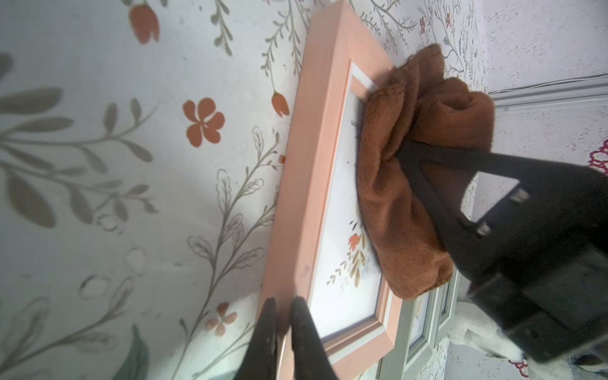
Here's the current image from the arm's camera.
Determine if the end effector, advanced 30mm along its pointing direction, would still be short of the cloth at pixel <395, 204>.
Answer:
yes
how far is the cloth at pixel <395, 204> off the gripper centerline, left or right, in millimeters? No need to be exact.
Answer:
right 69mm
wrist camera vertical offset from the gripper's centerline to the cloth at pixel <395, 204>
Measure in millimeters. No need to be exact.
Answer:
up 16mm
